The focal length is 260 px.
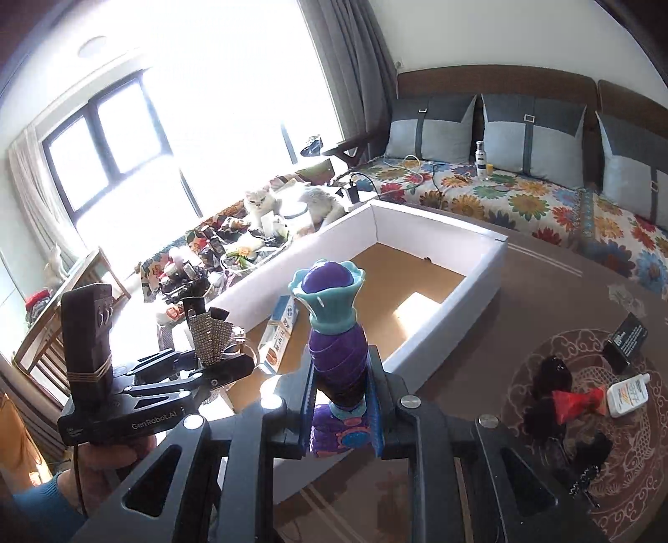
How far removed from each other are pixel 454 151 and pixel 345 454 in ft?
4.60

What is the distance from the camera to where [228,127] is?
2.35m

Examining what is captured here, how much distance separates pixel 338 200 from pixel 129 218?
2.59m

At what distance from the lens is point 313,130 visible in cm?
296.3

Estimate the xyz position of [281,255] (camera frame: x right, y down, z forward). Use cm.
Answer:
(-10.5, -5.8, 46.7)

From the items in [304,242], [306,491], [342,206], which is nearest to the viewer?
[306,491]

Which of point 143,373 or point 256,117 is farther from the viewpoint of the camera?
point 256,117

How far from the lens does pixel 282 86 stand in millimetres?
2458

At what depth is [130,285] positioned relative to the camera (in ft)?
7.37

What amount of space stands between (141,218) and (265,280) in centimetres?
277.2

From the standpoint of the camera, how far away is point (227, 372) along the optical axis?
178mm

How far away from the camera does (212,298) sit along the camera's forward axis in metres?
0.71

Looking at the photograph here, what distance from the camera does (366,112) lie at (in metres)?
1.44

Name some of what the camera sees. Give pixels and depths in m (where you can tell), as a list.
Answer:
- brown table (480, 334): 0.338 m
- black box (626, 340)
- white bottle (628, 394)
- red tube (578, 403)

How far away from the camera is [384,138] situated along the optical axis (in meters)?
1.50

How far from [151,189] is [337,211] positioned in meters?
2.48

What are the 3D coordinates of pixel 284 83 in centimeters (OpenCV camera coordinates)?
(-66.9, -255.8, 244.4)

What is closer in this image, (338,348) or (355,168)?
(338,348)
